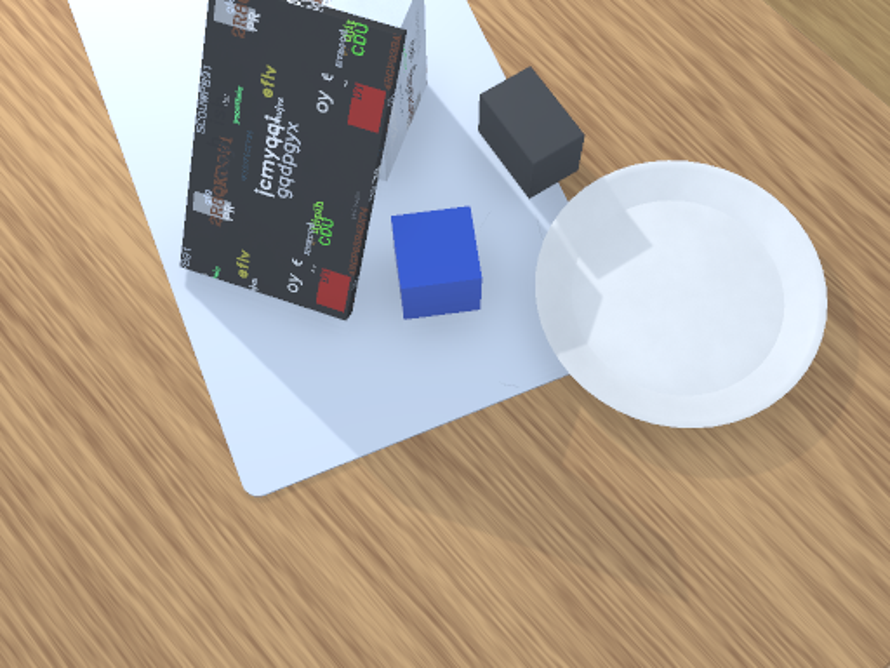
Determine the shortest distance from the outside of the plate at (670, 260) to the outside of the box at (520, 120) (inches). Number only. 0.8
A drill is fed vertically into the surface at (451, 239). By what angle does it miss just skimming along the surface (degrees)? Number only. 90
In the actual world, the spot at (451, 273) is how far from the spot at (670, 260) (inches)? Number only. 6.6
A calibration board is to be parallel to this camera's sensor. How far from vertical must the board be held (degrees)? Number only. 69
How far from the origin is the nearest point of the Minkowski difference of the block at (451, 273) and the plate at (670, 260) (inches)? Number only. 1.5
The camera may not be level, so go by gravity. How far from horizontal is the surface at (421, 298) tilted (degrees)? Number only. 90
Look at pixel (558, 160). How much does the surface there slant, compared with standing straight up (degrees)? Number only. 1
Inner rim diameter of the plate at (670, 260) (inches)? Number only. 7.8
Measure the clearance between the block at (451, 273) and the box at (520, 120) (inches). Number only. 2.2
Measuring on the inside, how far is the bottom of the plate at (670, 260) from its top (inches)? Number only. 0.5
